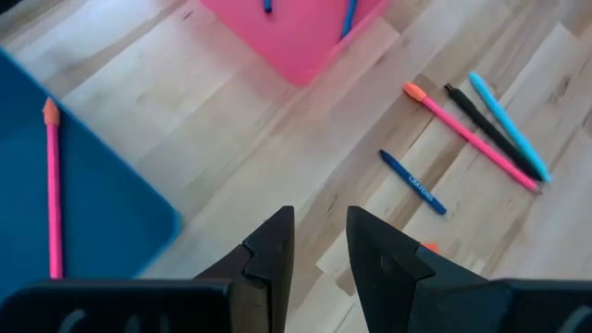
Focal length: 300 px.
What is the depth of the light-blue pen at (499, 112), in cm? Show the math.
Real size ≈ 14.4 cm
Opposite edges: (471, 73), (549, 180)
Size in the image = √((549 − 471)² + (180 − 73)²) = 132 px
Depth = focal length × real size / size in the image = 300 × 14.4 / 132 = 32.7 cm
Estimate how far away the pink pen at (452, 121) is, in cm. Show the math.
Real size ≈ 18.5 cm
Opposite edges: (405, 84), (538, 190)
Size in the image = √((538 − 405)² + (190 − 84)²) = 170 px
Depth = focal length × real size / size in the image = 300 × 18.5 / 170 = 32.6 cm
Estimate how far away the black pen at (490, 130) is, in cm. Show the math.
Real size ≈ 14.5 cm
Opposite edges: (446, 85), (539, 180)
Size in the image = √((539 − 446)² + (180 − 85)²) = 133 px
Depth = focal length × real size / size in the image = 300 × 14.5 / 133 = 32.7 cm
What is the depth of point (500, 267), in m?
0.299
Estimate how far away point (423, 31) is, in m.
0.337
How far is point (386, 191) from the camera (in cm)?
29.6
